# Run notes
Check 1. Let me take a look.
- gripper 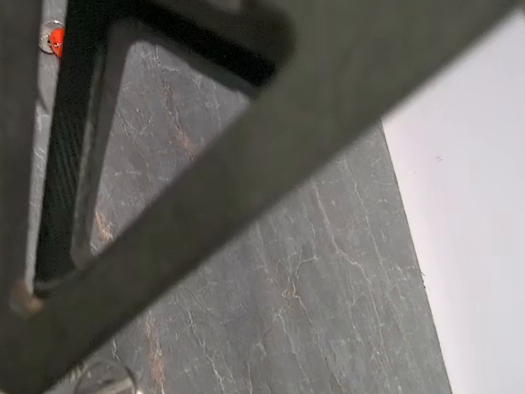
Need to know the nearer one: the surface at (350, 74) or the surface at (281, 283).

the surface at (350, 74)

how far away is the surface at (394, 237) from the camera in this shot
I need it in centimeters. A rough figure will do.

59 centimeters

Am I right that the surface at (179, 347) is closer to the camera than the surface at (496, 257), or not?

yes

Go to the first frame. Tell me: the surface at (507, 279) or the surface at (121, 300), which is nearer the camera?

the surface at (121, 300)

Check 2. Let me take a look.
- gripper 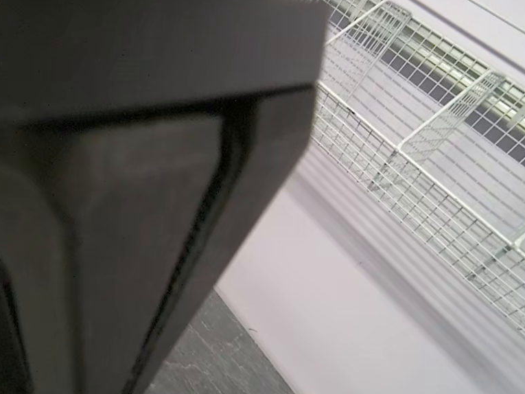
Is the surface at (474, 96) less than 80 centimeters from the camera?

yes

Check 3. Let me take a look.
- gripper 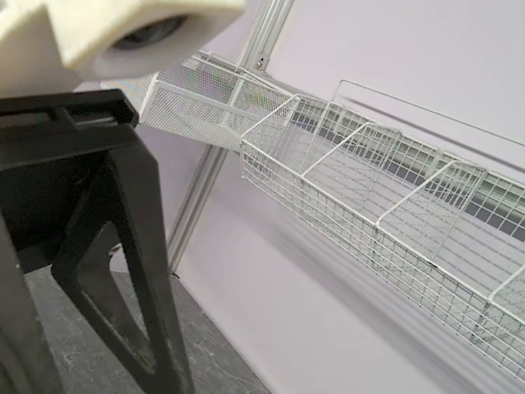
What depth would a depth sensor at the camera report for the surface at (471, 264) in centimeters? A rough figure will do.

63 centimeters

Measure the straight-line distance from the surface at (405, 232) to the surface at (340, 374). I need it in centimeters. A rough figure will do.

21 centimeters

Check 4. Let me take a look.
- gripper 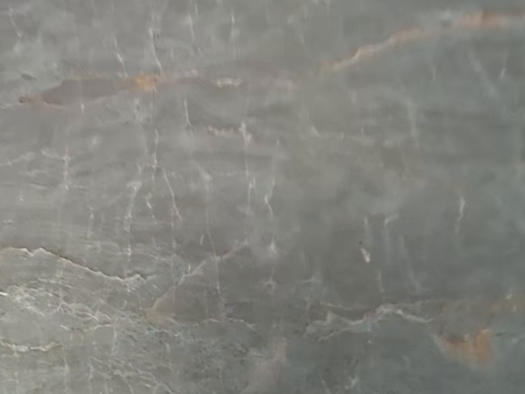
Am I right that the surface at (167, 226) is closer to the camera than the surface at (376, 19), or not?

yes

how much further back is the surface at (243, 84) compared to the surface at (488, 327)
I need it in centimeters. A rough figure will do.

3 centimeters

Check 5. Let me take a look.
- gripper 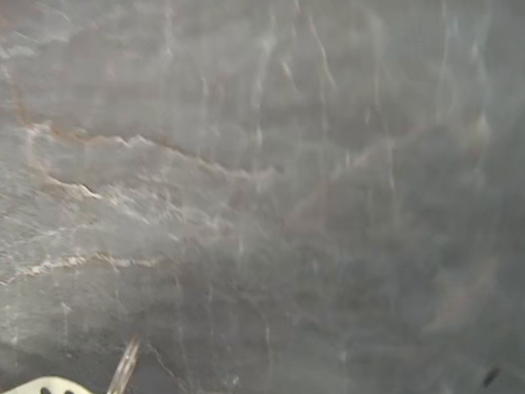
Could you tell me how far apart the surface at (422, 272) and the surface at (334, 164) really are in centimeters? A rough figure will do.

4 centimeters

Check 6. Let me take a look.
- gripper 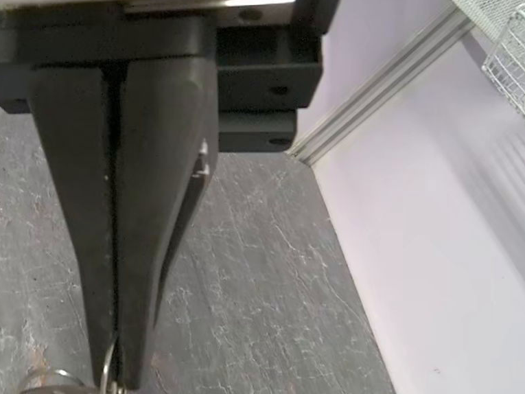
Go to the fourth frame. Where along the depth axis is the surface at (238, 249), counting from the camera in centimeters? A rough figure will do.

21 centimeters

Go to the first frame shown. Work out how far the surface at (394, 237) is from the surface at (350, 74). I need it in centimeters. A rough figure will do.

56 centimeters

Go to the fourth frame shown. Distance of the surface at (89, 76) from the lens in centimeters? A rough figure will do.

24 centimeters

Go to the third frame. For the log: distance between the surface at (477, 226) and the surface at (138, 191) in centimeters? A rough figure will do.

55 centimeters

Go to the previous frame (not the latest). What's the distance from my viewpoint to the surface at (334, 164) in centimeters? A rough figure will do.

17 centimeters

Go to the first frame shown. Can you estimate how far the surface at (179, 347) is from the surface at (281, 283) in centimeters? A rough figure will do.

13 centimeters

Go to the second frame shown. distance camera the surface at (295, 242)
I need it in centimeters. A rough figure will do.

67 centimeters

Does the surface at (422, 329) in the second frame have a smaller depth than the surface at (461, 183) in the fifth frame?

no

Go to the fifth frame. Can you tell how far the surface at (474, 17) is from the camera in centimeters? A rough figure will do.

17 centimeters

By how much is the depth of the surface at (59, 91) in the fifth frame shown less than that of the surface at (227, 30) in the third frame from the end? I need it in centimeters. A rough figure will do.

8 centimeters

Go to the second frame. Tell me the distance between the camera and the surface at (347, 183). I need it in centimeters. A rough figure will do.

65 centimeters

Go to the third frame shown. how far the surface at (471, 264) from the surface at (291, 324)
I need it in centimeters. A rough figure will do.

26 centimeters

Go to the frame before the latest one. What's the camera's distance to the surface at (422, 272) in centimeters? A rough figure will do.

16 centimeters

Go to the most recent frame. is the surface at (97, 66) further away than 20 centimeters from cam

no

